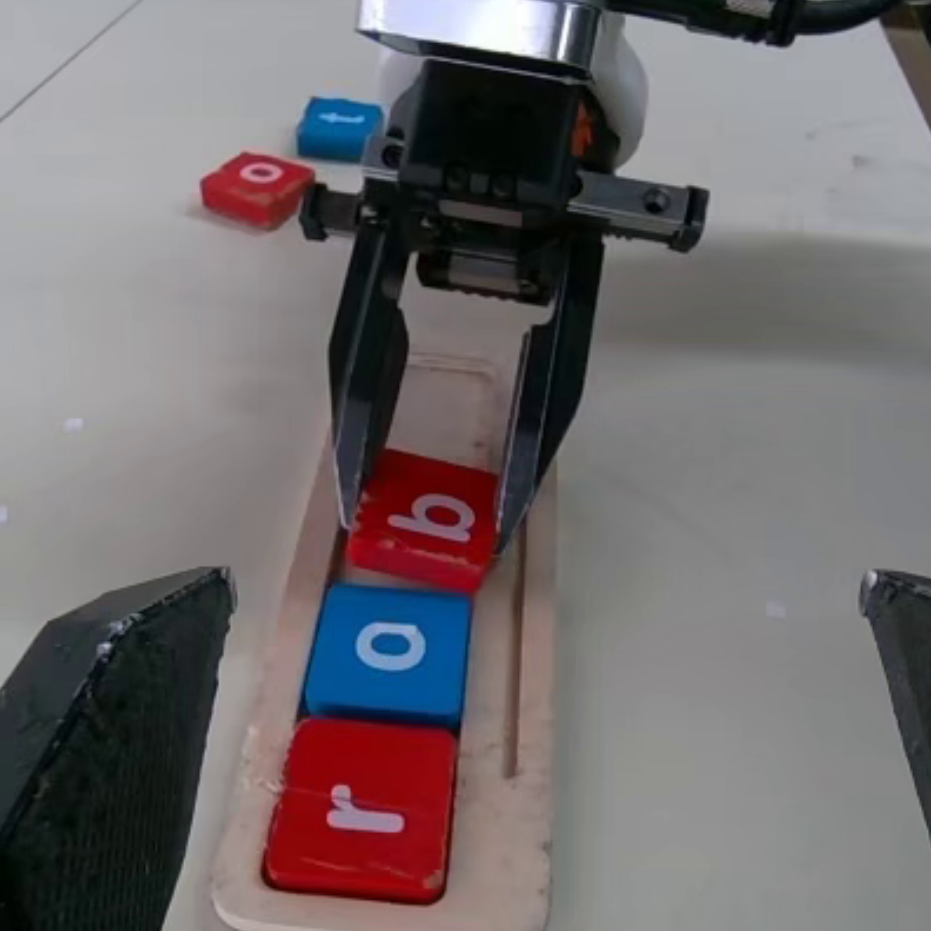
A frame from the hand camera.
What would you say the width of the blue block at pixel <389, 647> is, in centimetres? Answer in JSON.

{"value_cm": 3.1}

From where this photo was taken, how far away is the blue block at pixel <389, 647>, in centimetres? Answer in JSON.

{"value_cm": 19.2}

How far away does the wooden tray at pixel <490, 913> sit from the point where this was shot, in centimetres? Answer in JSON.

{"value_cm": 16.1}

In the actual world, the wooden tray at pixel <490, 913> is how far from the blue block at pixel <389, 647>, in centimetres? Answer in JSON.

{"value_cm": 5.6}

